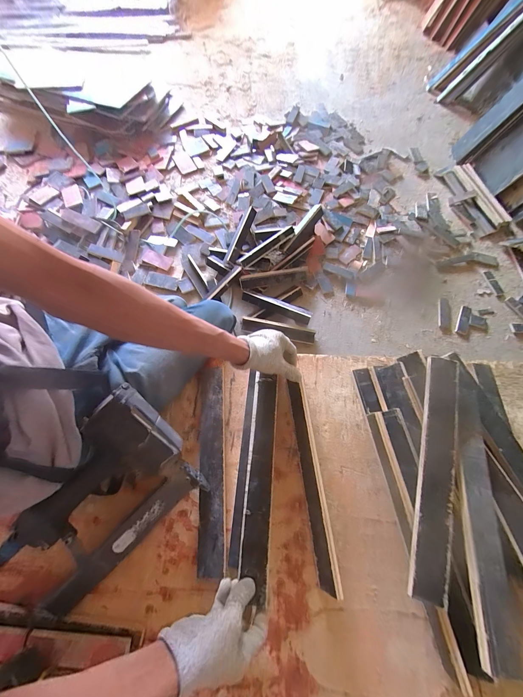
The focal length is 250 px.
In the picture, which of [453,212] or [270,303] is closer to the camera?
[270,303]

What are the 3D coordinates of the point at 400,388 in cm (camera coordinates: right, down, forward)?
(27.8, 8.0, 49.7)

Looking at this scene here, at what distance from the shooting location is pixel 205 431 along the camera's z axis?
514mm

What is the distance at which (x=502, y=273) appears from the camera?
136.9 centimetres

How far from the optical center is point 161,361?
503 mm

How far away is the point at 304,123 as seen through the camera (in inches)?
77.88

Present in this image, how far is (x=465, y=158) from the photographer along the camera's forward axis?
1.712 m

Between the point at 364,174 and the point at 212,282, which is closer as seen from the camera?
the point at 212,282

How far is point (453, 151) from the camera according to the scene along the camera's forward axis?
5.604 ft

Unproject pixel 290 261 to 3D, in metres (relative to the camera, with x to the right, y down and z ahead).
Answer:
(0.177, -0.532, 1.516)

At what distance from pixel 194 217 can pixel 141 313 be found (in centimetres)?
156.0

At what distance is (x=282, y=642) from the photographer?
1.297 feet

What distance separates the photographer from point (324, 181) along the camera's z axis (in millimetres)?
1742

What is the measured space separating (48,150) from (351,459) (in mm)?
2874

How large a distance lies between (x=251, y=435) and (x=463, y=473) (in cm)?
35.3

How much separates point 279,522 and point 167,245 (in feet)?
5.381

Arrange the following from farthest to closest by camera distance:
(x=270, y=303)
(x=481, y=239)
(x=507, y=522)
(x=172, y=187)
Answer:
(x=172, y=187) > (x=481, y=239) > (x=270, y=303) > (x=507, y=522)

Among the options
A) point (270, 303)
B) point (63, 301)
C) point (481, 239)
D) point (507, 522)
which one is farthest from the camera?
point (481, 239)

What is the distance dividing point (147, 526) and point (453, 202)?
7.144ft

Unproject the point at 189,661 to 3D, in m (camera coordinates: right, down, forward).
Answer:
(-0.081, 0.349, 0.277)

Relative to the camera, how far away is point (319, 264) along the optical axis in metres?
1.497

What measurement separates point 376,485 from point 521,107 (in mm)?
2434

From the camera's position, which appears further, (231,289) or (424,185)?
(424,185)
